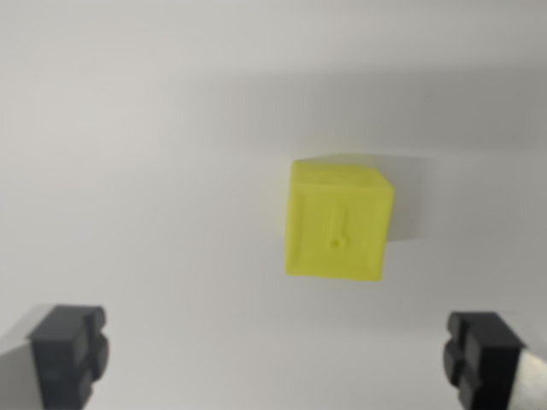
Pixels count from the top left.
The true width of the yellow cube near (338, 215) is 55 millimetres.
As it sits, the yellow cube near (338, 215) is 51 millimetres tall.
